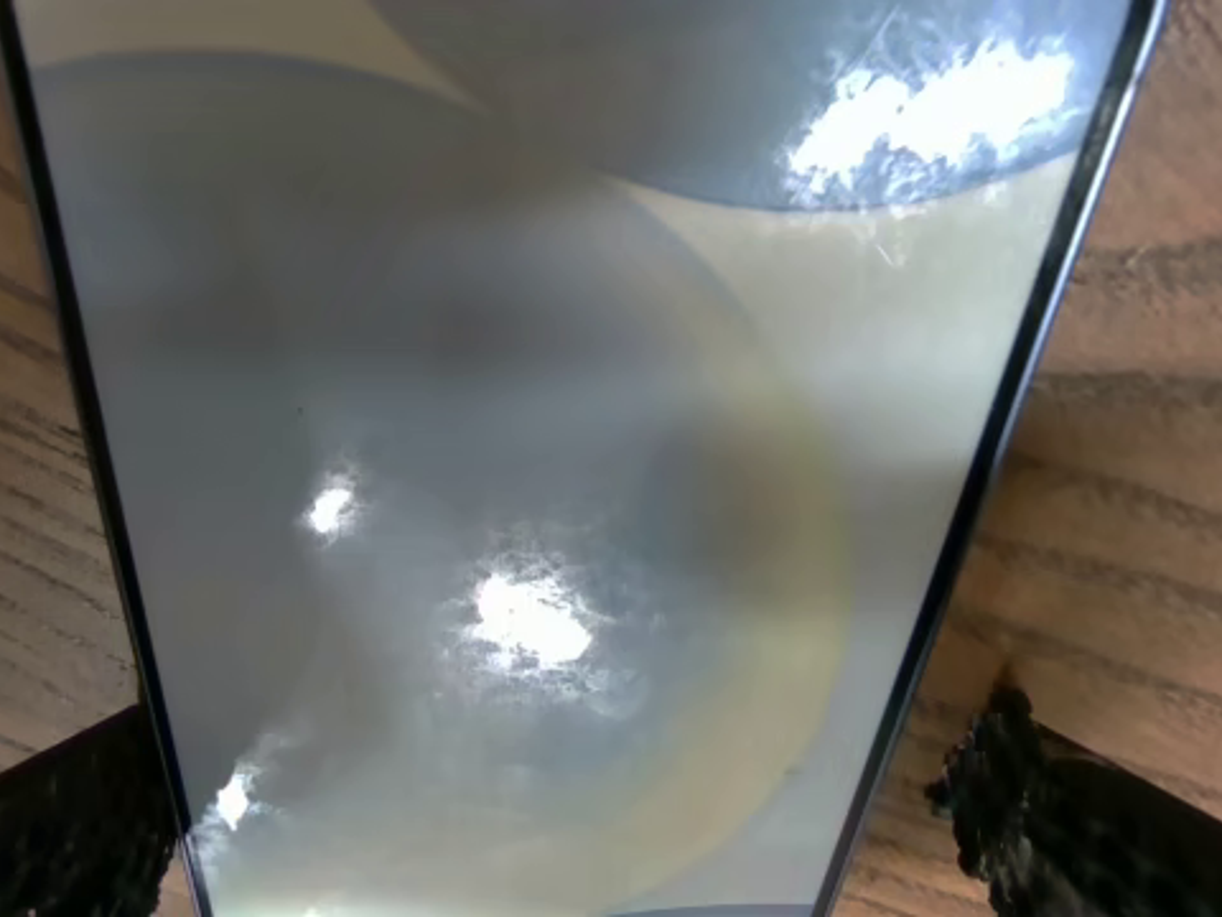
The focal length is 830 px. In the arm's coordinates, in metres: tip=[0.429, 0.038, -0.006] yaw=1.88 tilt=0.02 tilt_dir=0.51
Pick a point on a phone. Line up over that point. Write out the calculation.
Phone: pixel (561, 284)
Where the gripper would land: (579, 753)
Gap right in the image ≈ -0.002 m
Gap up in the image ≈ 0.054 m
Image right, in the arm's axes = (cos(yaw), sin(yaw)) = (cos(1.88), sin(1.88)) = (-0.304, 0.953)
Image up, in the arm's axes = (-sin(yaw), cos(yaw)) = (-0.953, -0.304)
Move = gap right × image right + gap up × image up = -0.002 × (-0.304, 0.953) + 0.054 × (-0.953, -0.304) = (-0.051, -0.018) m
New position = tip + move = (0.429, 0.038) + (-0.051, -0.018) = (0.378, 0.020) m
Length of the move = √((-0.051)² + (-0.018)²) = 0.054 m
Lined up before moving (within 0.02 m)? 0.054 ≥ 0.02, so no
